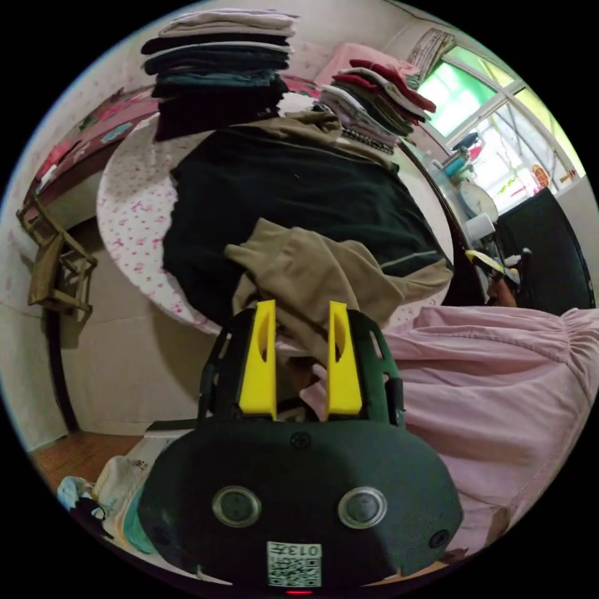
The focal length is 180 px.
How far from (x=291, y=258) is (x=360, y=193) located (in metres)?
0.345

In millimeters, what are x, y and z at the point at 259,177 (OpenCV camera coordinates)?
(-89, -267, 312)

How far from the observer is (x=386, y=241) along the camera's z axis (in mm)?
384

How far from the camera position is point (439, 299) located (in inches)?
17.14

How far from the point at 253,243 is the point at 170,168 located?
0.317m

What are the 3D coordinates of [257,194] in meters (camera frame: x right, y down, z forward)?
(-0.086, -0.211, 0.300)

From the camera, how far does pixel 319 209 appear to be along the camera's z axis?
344 millimetres

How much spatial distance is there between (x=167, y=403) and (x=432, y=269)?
1.501m

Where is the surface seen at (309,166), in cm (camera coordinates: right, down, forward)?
(2.0, -34.9, 36.9)

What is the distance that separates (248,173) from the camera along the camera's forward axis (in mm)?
306

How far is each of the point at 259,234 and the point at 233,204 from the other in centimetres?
9.3

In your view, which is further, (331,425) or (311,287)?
(311,287)

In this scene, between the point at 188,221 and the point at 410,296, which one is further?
the point at 410,296

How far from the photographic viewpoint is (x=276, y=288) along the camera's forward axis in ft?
0.730

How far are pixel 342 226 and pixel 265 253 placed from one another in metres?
0.200

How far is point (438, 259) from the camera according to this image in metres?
0.473

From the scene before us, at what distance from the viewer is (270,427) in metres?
0.049

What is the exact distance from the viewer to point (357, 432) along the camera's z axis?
0.155ft

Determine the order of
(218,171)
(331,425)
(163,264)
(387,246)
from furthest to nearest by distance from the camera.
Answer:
(387,246) → (218,171) → (163,264) → (331,425)

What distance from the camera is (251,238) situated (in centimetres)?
26.9

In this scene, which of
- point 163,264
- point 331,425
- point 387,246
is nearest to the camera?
point 331,425

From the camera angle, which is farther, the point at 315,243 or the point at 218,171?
the point at 218,171

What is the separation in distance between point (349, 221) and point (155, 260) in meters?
0.395
